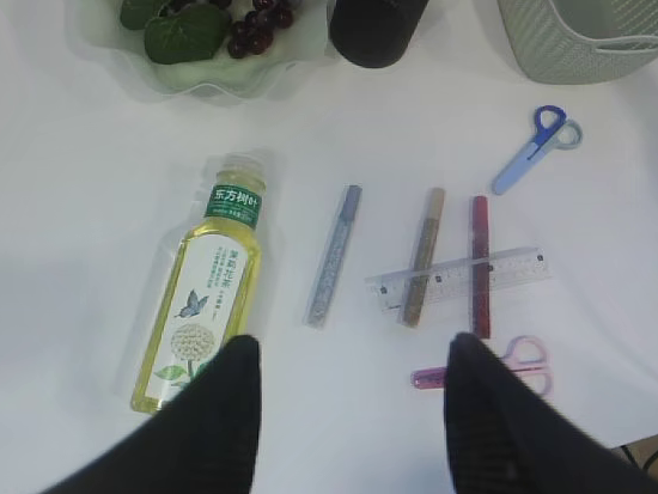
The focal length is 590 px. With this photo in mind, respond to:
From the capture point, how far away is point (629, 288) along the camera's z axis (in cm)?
54.5

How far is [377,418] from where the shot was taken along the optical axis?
1.557ft

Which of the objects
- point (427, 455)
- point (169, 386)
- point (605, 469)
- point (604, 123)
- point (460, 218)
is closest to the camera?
point (605, 469)

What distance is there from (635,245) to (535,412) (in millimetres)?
540

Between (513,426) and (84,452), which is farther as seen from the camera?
(84,452)

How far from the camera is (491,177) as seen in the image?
1.820 feet

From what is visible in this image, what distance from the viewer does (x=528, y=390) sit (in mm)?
96

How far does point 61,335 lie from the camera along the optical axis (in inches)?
17.88

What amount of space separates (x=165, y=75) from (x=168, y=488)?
0.498 metres

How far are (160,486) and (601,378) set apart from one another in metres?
0.520

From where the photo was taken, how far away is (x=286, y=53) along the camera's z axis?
528 millimetres

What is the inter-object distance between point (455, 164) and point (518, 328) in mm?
160

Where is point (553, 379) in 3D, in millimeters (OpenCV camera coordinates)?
(192, 113, 508)

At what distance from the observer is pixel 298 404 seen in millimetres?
468

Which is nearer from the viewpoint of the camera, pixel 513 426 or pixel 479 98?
pixel 513 426

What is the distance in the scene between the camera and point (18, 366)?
0.444m

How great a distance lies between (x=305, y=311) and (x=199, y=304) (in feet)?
0.341

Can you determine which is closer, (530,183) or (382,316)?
(382,316)

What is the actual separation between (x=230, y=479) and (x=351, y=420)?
39.0 centimetres

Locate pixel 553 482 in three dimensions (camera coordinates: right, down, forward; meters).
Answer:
(0.026, 0.028, 0.071)

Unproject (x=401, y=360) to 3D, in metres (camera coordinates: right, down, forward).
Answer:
(0.060, 0.094, 0.491)

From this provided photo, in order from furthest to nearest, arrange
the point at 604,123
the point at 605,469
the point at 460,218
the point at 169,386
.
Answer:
the point at 604,123 → the point at 460,218 → the point at 169,386 → the point at 605,469

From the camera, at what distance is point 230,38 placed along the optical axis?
1.767 ft
